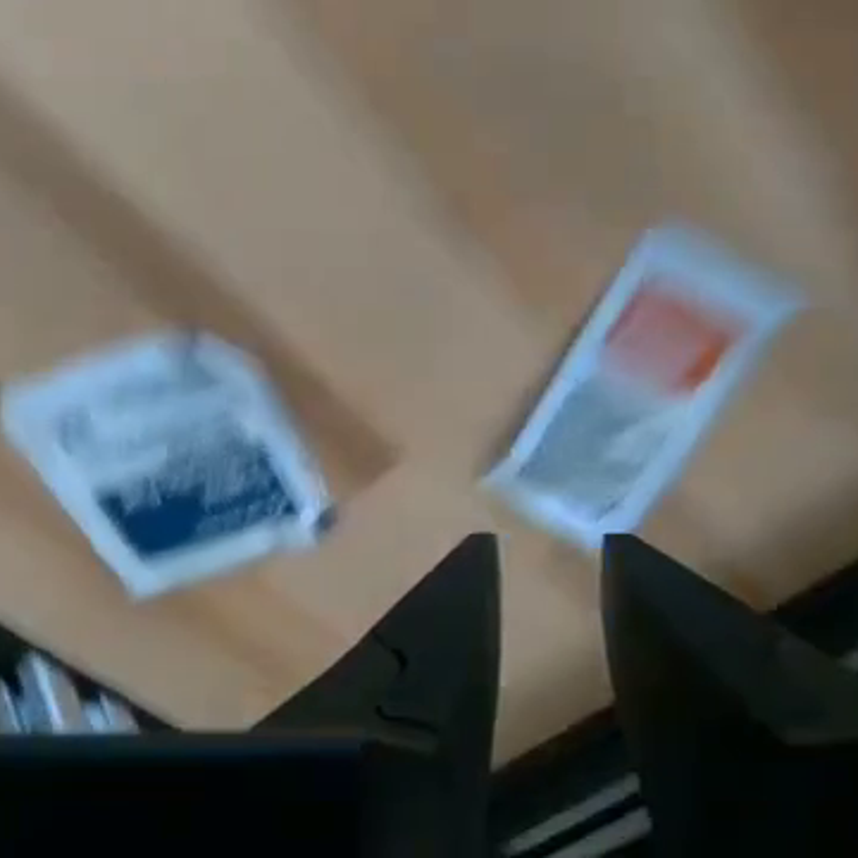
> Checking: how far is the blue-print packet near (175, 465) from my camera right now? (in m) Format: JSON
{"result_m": 0.159}
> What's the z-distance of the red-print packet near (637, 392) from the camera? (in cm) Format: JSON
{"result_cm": 15.9}
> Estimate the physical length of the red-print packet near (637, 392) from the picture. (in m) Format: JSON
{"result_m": 0.071}
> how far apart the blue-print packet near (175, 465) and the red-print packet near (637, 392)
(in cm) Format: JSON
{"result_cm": 9.7}
